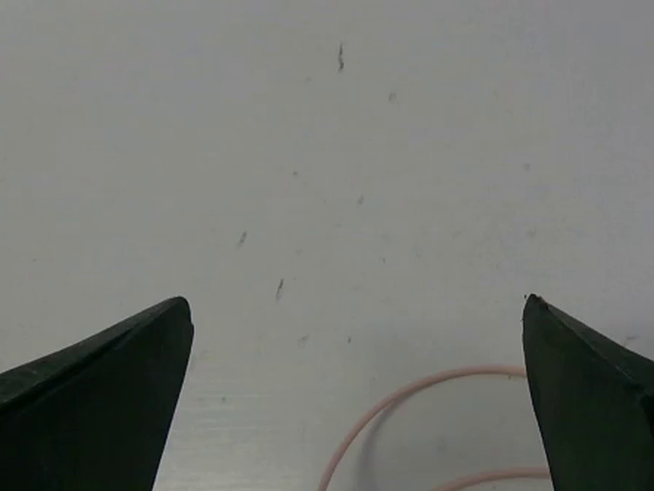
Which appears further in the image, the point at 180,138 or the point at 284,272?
the point at 180,138

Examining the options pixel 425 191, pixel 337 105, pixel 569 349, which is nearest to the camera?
pixel 569 349

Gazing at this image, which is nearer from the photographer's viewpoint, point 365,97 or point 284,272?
point 284,272

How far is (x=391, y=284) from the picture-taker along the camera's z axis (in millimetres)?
264

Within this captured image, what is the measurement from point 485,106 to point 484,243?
3.54 inches

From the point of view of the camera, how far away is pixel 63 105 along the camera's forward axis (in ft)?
1.231

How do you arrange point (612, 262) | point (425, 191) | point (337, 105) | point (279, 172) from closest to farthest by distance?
point (612, 262)
point (425, 191)
point (279, 172)
point (337, 105)

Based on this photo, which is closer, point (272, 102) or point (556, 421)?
point (556, 421)

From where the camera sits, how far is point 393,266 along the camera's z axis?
0.881 feet

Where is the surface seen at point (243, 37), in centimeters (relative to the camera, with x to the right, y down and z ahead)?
(-5.4, -13.6, 38.1)

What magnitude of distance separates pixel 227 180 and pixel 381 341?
0.419ft

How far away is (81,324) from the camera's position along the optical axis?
11.13 inches

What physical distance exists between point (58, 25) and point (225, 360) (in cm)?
30.4

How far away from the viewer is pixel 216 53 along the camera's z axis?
37.7 cm

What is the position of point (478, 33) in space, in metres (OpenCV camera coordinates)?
(0.093, -0.130, 0.347)

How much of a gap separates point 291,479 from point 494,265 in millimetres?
127

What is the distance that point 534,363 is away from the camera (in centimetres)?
13.3

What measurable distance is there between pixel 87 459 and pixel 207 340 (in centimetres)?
16.4

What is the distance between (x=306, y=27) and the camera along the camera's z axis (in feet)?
1.235

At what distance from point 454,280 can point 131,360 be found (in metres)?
0.170

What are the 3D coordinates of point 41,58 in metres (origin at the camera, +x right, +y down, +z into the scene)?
(-0.194, -0.128, 0.407)

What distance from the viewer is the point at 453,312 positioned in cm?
25.1

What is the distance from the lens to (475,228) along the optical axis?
0.272 metres
